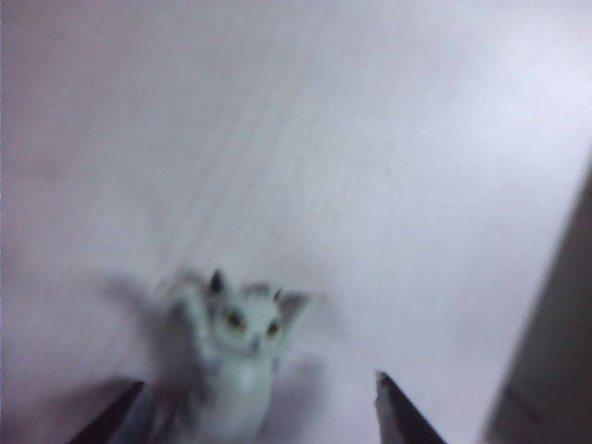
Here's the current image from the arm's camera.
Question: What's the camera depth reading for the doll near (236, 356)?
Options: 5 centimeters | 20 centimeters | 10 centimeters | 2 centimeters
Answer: 10 centimeters

